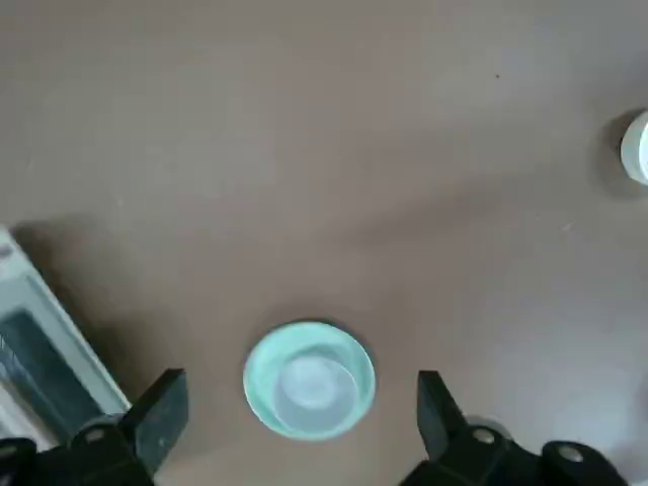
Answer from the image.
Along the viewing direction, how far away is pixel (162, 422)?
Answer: 0.12 m
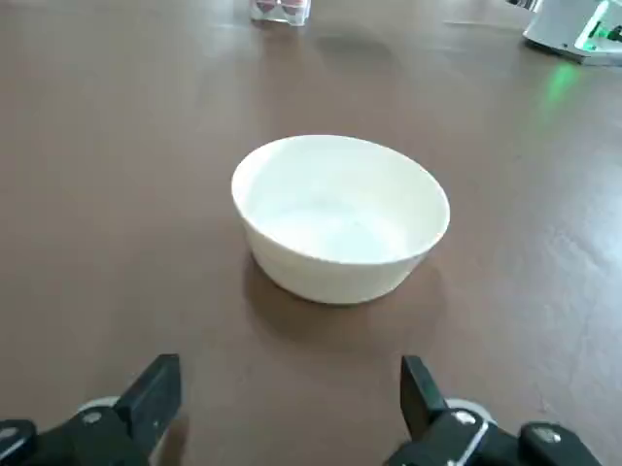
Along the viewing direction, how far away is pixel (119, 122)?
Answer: 0.33 m
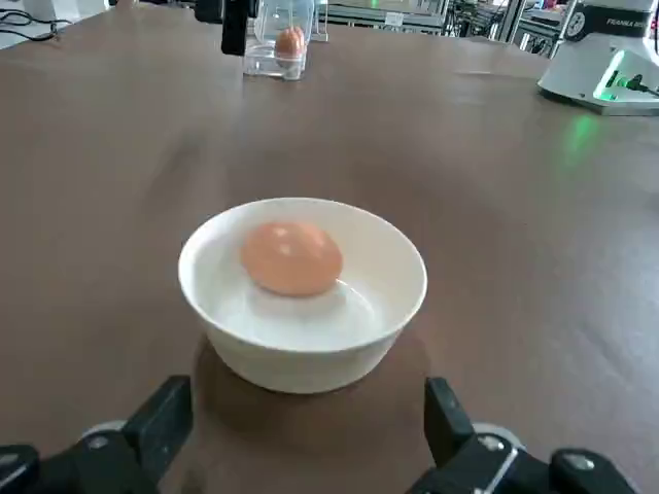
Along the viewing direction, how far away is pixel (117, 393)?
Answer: 0.18 m
